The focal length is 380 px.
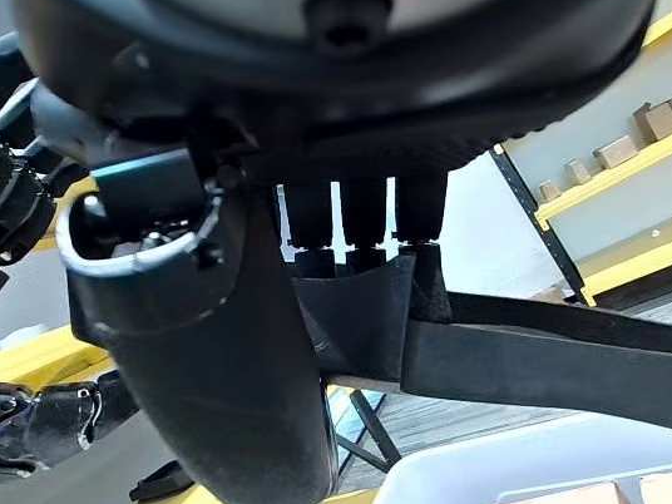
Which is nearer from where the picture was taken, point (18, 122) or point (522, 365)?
point (522, 365)

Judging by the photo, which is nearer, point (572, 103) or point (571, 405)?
point (572, 103)

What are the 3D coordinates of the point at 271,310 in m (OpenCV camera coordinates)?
(-0.010, 0.009, 0.061)

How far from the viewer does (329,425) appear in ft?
0.26

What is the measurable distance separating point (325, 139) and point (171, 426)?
54 mm

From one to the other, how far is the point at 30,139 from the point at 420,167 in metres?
0.18

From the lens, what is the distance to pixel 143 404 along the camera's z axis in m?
0.06

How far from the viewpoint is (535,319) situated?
0.10 metres

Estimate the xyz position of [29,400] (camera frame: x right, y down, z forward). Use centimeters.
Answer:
(-11.7, 5.7, 13.6)

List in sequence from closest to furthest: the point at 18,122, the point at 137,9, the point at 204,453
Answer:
the point at 137,9 → the point at 204,453 → the point at 18,122

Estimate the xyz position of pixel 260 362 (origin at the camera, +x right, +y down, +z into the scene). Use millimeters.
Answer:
(-12, 18, 61)

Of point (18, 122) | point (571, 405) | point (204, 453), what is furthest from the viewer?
point (18, 122)

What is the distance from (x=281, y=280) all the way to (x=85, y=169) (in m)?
0.18

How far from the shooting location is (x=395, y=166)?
72 mm

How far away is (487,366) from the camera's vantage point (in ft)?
0.28

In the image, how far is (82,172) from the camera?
0.19 metres

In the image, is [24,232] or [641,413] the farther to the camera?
[24,232]

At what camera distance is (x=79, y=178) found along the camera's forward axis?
0.19m

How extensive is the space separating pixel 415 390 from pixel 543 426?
50.3 cm

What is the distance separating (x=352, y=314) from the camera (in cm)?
8.4

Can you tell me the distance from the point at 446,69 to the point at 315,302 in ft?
0.17

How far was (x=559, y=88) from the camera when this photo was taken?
0.06m

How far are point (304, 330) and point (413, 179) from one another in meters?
0.04
